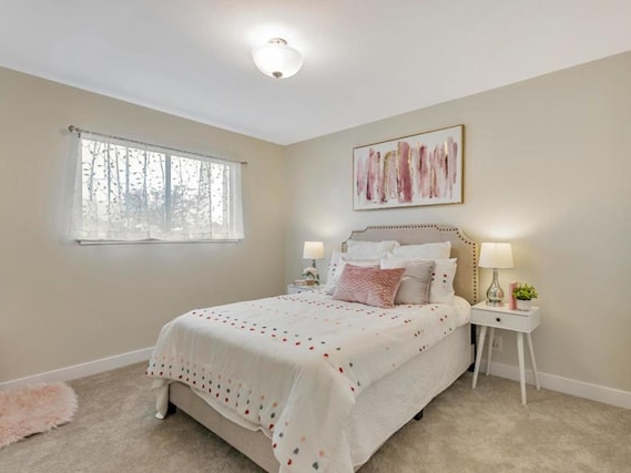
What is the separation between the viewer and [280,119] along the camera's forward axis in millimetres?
3780

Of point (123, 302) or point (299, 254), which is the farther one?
point (299, 254)

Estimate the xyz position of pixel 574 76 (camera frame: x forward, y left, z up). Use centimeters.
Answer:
(250, -200, 123)

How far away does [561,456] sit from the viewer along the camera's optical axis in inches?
70.6

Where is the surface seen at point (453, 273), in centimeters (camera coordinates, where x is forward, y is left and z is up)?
(282, -118, -31)

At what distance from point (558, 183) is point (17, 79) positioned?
14.3 ft

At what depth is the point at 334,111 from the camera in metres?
3.53

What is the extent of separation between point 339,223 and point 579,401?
2.78 metres

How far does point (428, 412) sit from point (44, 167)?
3.56 m

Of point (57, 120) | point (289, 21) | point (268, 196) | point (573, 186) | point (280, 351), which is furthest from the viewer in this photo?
point (268, 196)

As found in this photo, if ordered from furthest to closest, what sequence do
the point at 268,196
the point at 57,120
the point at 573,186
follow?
the point at 268,196
the point at 57,120
the point at 573,186

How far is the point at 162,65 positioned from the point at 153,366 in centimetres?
220

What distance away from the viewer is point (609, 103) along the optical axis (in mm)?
2360

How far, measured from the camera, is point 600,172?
7.85 ft

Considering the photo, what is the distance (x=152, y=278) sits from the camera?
352 cm

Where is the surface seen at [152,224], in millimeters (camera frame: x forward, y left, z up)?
(3487, 1639, 123)

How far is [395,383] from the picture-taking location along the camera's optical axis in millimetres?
1923

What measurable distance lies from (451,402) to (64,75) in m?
3.99

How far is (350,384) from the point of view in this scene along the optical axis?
1.56 metres

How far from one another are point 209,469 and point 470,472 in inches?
53.3

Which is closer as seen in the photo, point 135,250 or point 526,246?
point 526,246

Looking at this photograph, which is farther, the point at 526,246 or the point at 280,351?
the point at 526,246

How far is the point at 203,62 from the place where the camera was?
8.48ft
